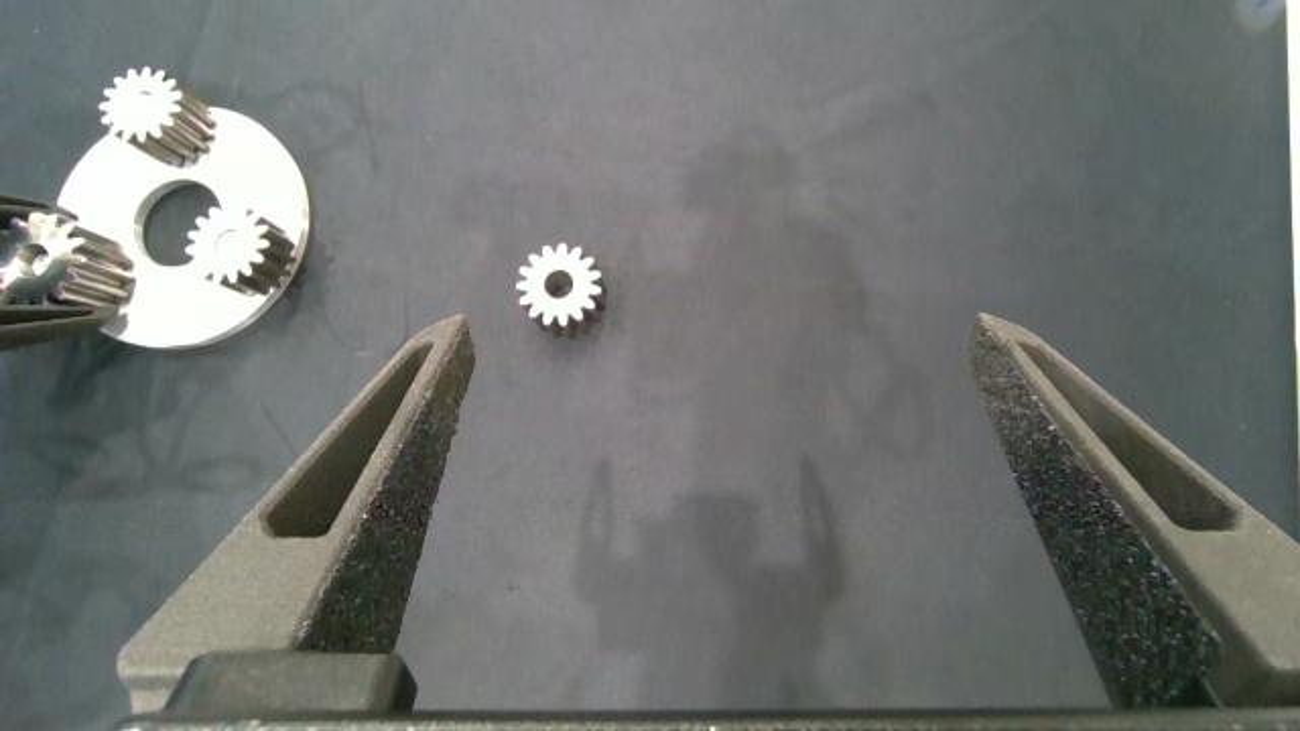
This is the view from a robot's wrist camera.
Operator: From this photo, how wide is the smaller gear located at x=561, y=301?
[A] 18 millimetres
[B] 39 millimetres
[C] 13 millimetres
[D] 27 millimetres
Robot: B
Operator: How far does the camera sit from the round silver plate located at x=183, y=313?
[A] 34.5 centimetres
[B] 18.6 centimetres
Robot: A
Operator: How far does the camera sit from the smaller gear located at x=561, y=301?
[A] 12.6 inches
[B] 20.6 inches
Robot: A
